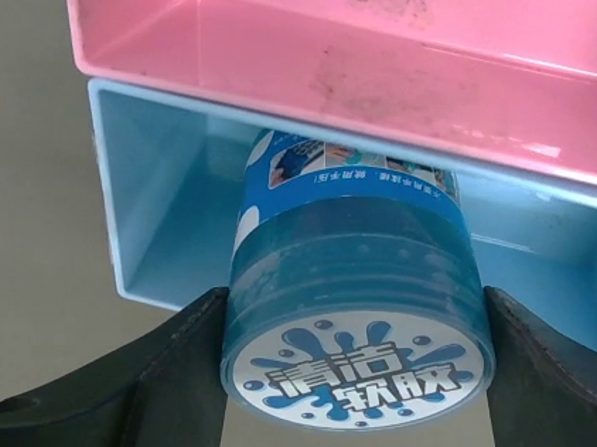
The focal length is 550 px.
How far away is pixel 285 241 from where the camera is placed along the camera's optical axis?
119mm

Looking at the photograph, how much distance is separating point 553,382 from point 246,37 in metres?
0.120

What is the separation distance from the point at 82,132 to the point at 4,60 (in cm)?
3.7

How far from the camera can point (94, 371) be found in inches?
3.76

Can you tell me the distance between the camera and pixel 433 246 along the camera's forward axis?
0.382 feet

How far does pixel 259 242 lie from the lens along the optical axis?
12.5 cm

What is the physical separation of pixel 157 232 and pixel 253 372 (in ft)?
0.278

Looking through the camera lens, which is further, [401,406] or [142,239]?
[142,239]

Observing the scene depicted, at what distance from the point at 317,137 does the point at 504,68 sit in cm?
8.0

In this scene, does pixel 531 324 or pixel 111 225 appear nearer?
pixel 531 324

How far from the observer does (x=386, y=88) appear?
0.142 metres

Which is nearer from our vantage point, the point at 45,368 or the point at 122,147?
the point at 122,147

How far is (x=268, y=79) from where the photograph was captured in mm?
137

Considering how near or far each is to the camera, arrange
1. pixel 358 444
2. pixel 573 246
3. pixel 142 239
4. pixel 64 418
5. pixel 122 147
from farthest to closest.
pixel 358 444 > pixel 573 246 > pixel 142 239 > pixel 122 147 > pixel 64 418

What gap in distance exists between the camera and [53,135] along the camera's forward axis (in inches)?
9.40

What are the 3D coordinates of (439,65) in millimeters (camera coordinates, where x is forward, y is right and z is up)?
(161, 42, 47)

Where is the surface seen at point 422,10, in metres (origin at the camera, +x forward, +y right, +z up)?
(0.172, 0.039, 0.067)

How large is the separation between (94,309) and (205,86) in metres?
0.202

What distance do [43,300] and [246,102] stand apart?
22.3 cm

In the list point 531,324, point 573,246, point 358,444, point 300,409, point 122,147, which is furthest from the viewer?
point 358,444

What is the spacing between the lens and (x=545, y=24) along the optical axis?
6.51 inches

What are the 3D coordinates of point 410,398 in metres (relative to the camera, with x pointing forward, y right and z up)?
(0.124, 0.026, -0.040)

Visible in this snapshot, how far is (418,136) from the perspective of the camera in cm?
12.3
